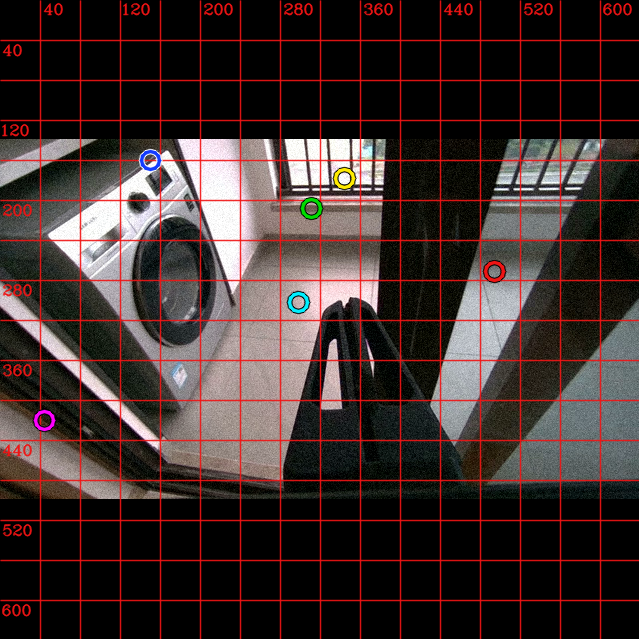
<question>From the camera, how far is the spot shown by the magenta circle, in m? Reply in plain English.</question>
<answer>0.83 m from the camera.</answer>
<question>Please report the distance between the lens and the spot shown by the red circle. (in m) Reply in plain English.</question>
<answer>1.90 m from the camera.</answer>
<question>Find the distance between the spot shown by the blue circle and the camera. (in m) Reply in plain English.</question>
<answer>Close to 1.18 m.</answer>
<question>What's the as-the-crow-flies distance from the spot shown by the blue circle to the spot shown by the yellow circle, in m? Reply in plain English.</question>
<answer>About 1.41 m apart.</answer>
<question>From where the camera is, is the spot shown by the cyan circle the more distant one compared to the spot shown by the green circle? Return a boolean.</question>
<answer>false</answer>
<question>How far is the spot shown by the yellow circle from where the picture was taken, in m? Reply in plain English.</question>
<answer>Somewhere near 2.27 m.</answer>
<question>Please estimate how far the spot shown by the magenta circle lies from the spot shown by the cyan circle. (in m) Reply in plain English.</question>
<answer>approx 1.31 m</answer>
